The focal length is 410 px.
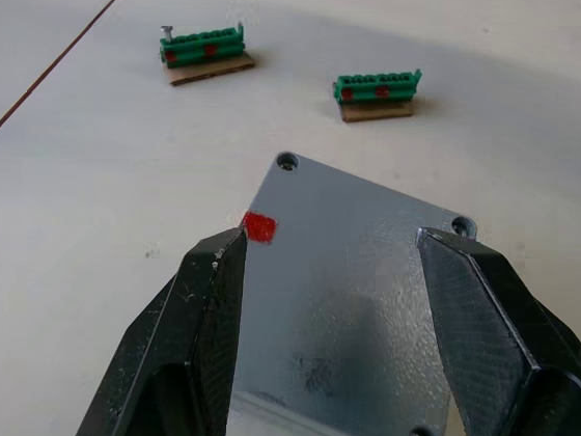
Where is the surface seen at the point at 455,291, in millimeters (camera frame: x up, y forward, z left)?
(-14, 79, -32)

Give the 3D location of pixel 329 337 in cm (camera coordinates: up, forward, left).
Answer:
(-3.4, 11.7, -1.1)

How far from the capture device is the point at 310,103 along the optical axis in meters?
0.236

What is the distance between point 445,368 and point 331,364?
33 mm

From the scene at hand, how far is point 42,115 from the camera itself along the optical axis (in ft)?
0.704

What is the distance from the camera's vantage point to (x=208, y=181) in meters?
0.203

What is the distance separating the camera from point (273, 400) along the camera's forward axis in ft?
0.329

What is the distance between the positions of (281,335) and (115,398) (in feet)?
0.186

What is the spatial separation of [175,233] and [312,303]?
9.0cm

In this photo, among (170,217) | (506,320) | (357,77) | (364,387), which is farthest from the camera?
(357,77)

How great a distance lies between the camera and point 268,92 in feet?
0.778

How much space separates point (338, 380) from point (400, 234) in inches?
2.02

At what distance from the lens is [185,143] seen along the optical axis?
21.3 centimetres

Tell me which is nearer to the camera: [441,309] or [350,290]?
[441,309]

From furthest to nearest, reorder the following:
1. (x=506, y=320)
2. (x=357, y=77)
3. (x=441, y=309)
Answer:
1. (x=357, y=77)
2. (x=441, y=309)
3. (x=506, y=320)

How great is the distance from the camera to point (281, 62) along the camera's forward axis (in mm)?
251

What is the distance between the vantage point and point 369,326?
0.394 ft

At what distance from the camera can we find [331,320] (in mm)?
120

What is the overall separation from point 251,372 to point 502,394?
60 millimetres

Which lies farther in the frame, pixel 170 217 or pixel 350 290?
pixel 170 217

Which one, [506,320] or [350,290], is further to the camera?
[350,290]

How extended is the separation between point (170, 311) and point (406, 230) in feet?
0.298

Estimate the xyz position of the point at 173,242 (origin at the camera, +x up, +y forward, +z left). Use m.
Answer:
(-0.011, 0.184, 0.052)
